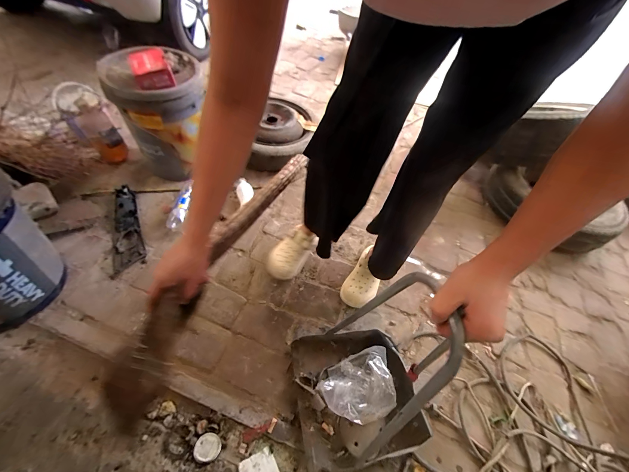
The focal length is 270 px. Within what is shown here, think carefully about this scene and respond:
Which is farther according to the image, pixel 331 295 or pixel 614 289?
pixel 614 289

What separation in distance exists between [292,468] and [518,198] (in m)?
1.271

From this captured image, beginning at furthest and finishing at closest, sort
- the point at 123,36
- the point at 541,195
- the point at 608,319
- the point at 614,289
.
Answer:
the point at 123,36
the point at 614,289
the point at 608,319
the point at 541,195

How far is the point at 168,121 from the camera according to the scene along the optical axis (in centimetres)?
85.0

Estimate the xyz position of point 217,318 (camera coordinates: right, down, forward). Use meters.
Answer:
(-0.286, 0.243, 0.791)

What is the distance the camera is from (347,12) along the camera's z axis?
1905 mm

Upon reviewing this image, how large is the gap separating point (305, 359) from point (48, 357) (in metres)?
0.628

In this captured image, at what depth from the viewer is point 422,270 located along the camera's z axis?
3.297 feet

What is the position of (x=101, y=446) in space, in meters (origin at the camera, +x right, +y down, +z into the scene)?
(-0.451, 0.445, 0.570)

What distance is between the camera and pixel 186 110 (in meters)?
0.876

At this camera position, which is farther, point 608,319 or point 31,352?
point 608,319

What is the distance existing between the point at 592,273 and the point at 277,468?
136.8cm

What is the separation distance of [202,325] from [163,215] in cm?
45.2

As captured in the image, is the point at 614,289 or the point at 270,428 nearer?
the point at 270,428

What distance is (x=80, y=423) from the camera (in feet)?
1.928

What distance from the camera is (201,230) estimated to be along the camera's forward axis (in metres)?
0.424

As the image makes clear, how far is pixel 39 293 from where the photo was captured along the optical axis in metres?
0.691

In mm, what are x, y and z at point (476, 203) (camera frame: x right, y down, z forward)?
(751, -150, 1251)

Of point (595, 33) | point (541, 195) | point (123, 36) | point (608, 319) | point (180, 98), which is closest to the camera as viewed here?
point (541, 195)

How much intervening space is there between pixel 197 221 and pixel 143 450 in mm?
545

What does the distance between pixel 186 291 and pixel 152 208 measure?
0.684 meters

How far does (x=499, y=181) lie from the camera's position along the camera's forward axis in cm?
124.1

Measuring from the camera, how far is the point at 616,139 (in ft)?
0.799
